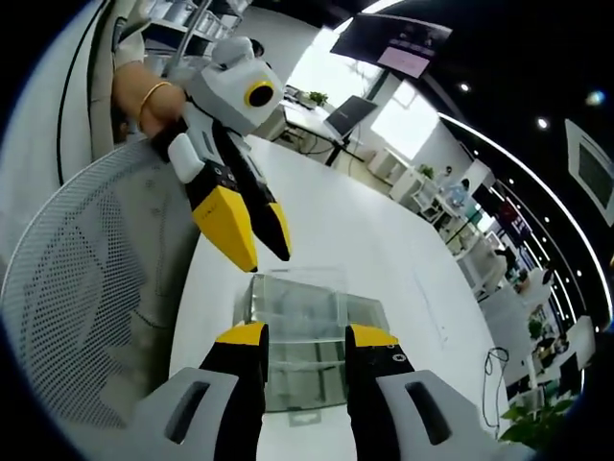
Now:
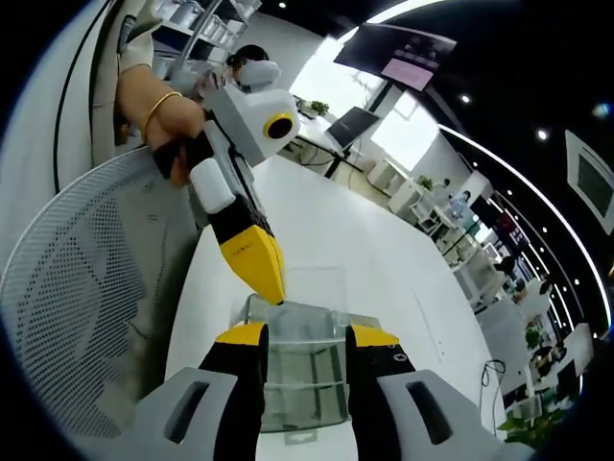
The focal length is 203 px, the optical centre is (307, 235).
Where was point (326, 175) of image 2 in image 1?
[327, 163]
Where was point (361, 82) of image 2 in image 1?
[358, 71]
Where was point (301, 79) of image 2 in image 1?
[299, 70]
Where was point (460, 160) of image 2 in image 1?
[461, 149]
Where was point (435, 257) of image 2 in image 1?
[437, 246]
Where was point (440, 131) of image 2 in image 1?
[440, 119]
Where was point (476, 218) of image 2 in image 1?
[478, 207]
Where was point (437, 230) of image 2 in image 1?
[440, 219]
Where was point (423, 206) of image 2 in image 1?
[425, 195]
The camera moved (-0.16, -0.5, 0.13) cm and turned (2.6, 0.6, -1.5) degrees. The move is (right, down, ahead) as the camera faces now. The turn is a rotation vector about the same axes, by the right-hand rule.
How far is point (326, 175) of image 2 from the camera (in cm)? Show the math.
Match in image 1: (327, 163)
Lens distortion: small
Without the rotation = (327, 163) rotated by (-2.6, -0.6, 1.5) degrees = (326, 174)
Shift in y = 174 - 175 = -1 px, too small to triangulate
Depth ≈ 104.3 cm
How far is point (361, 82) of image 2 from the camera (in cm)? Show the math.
Match in image 1: (358, 71)
Lens distortion: too large to triangulate
Depth ≈ 354.7 cm
